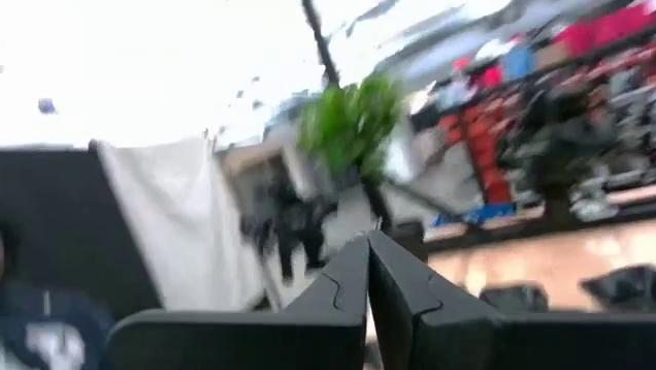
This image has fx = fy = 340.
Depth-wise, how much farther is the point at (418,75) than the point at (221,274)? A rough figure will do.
about 0.8 m

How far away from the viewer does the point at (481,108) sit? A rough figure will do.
about 2.5 m

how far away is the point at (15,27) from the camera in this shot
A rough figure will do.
about 2.3 m

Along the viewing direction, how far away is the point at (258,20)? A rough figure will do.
about 3.1 m

